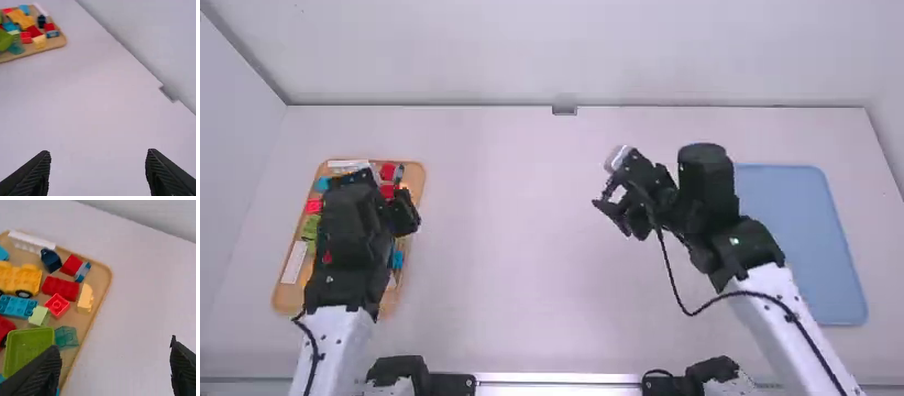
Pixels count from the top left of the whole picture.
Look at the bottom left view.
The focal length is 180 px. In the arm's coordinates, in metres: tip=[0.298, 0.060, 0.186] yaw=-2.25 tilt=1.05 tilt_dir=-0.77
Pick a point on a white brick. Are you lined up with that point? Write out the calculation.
White brick: pixel (31, 242)
Spot straight below the gripper: (94, 387)
Gap right in the image ≈ -0.141 m
Gap up in the image ≈ 0.248 m
Image right, in the arm's axes = (cos(yaw), sin(yaw)) = (cos(-2.25), sin(-2.25)) = (-0.628, -0.778)
Image up, in the arm's axes = (-sin(yaw), cos(yaw)) = (0.778, -0.628)
Move = gap right × image right + gap up × image up = -0.141 × (-0.628, -0.778) + 0.248 × (0.778, -0.628) = (0.281, -0.046) m
Target = tip + move = (0.298, 0.060) + (0.281, -0.046) = (0.579, 0.014) m
Distance to move = √(0.281² + (-0.046)²) = 0.285 m
Lined up (within 0.02 m)? 0.285 ≥ 0.02, so no
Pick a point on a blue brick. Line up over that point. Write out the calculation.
Blue brick: pixel (17, 306)
Spot straight below the gripper: (94, 387)
Gap right in the image ≈ -0.138 m
Gap up in the image ≈ 0.117 m
Image right, in the arm's axes = (cos(yaw), sin(yaw)) = (cos(-2.25), sin(-2.25)) = (-0.628, -0.778)
Image up, in the arm's axes = (-sin(yaw), cos(yaw)) = (0.778, -0.628)
Move = gap right × image right + gap up × image up = -0.138 × (-0.628, -0.778) + 0.117 × (0.778, -0.628) = (0.178, 0.034) m
Target = tip + move = (0.298, 0.060) + (0.178, 0.034) = (0.476, 0.094) m
Distance to move = √(0.178² + 0.034²) = 0.181 m
Lined up to begin with (within 0.02 m)? 0.181 ≥ 0.02, so no
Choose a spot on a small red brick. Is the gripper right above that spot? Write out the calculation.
Small red brick: pixel (57, 306)
Spot straight below the gripper: (94, 387)
Gap right in the image ≈ -0.073 m
Gap up in the image ≈ 0.126 m
Image right, in the arm's axes = (cos(yaw), sin(yaw)) = (cos(-2.25), sin(-2.25)) = (-0.628, -0.778)
Image up, in the arm's axes = (-sin(yaw), cos(yaw)) = (0.778, -0.628)
Move = gap right × image right + gap up × image up = -0.073 × (-0.628, -0.778) + 0.126 × (0.778, -0.628) = (0.144, -0.022) m
Target = tip + move = (0.298, 0.060) + (0.144, -0.022) = (0.442, 0.038) m
Distance to move = √(0.144² + (-0.022)²) = 0.146 m
Lined up (within 0.02 m)? 0.146 ≥ 0.02, so no
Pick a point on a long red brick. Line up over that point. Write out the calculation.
Long red brick: pixel (61, 288)
Spot straight below the gripper: (94, 387)
Gap right in the image ≈ -0.071 m
Gap up in the image ≈ 0.158 m
Image right, in the arm's axes = (cos(yaw), sin(yaw)) = (cos(-2.25), sin(-2.25)) = (-0.628, -0.778)
Image up, in the arm's axes = (-sin(yaw), cos(yaw)) = (0.778, -0.628)
Move = gap right × image right + gap up × image up = -0.071 × (-0.628, -0.778) + 0.158 × (0.778, -0.628) = (0.168, -0.044) m
Target = tip + move = (0.298, 0.060) + (0.168, -0.044) = (0.466, 0.016) m
Distance to move = √(0.168² + (-0.044)²) = 0.174 m
Lined up to begin with (within 0.02 m)? 0.174 ≥ 0.02, so no
